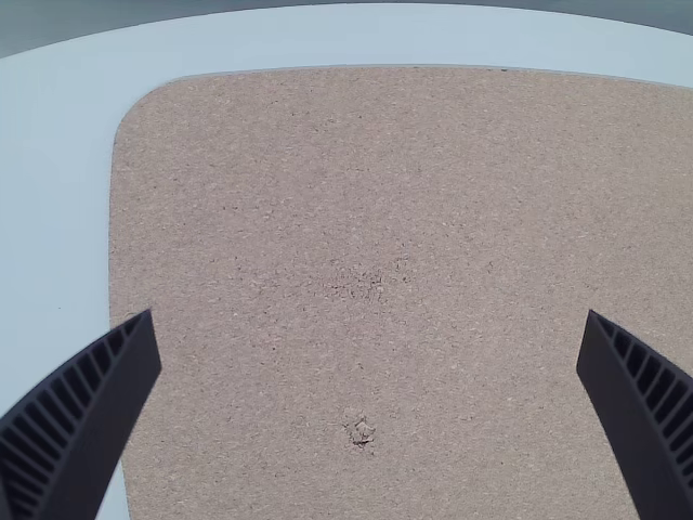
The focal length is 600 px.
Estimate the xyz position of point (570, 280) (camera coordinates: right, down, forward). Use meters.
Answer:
(0.103, 0.005, 0.300)

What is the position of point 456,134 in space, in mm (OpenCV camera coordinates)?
(44, -72, 307)

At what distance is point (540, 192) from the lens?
30.7cm

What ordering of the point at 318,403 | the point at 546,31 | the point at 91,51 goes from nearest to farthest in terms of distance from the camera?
the point at 318,403, the point at 91,51, the point at 546,31

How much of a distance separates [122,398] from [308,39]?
0.255m

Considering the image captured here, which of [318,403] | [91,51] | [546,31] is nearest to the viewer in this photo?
[318,403]

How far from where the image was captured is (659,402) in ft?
0.315

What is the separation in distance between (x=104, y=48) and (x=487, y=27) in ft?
0.756

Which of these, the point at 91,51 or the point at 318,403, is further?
the point at 91,51

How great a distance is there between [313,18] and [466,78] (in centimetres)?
9.4

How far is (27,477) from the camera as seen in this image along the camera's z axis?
75 millimetres

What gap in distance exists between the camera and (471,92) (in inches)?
12.35

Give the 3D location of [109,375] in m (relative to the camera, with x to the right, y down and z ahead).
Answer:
(-0.051, 0.020, 0.103)

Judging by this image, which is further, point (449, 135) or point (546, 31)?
point (546, 31)

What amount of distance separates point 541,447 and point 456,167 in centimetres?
15.1

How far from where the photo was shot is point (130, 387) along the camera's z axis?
0.113 metres

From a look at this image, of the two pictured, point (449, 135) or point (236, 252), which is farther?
point (449, 135)

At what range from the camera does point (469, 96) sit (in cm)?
31.3

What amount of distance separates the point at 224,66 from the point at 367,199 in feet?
0.362

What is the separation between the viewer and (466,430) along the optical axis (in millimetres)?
278

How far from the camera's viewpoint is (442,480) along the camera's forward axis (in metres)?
0.273

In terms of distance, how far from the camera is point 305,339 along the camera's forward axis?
278 mm

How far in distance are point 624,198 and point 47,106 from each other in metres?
0.339
